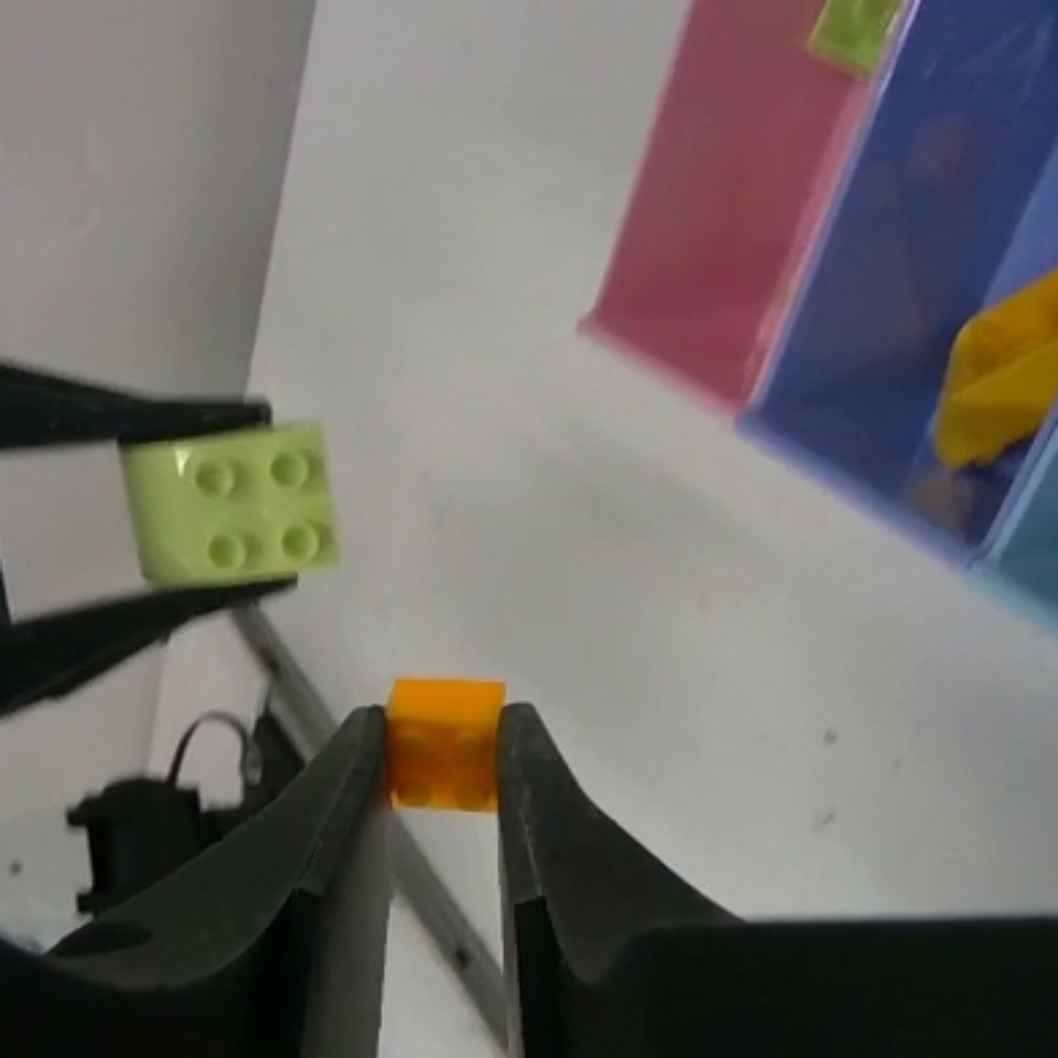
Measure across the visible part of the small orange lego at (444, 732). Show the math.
Actual span ≈ 1.7 cm
Edges: (441, 806), (447, 679)
Span in pixels = √((447 - 441)² + (806 - 679)²) = 127 px
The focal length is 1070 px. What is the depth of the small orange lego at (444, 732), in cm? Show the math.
Depth = focal length × actual span / span in pixels = 1070 × 1.7 / 127 = 14.3 cm
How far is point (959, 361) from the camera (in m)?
0.28
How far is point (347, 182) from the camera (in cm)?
61.9
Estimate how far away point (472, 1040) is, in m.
0.52
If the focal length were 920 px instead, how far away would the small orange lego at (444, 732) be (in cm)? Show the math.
Depth = focal length × actual span / span in pixels = 920 × 1.7 / 127 = 12.3 cm
